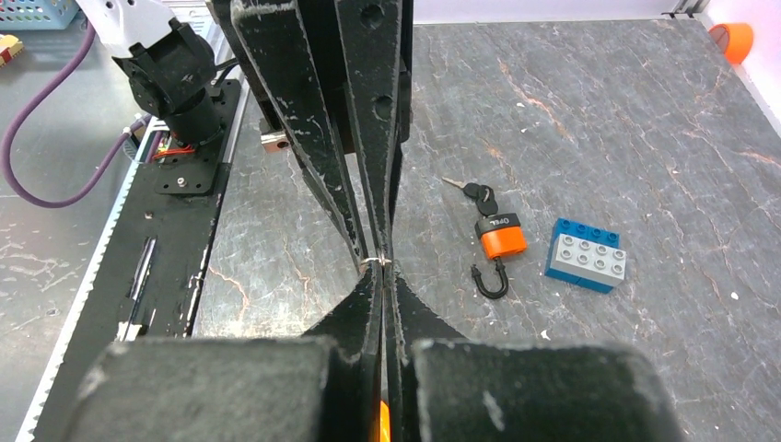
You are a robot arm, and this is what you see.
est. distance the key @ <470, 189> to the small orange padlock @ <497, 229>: 3 inches
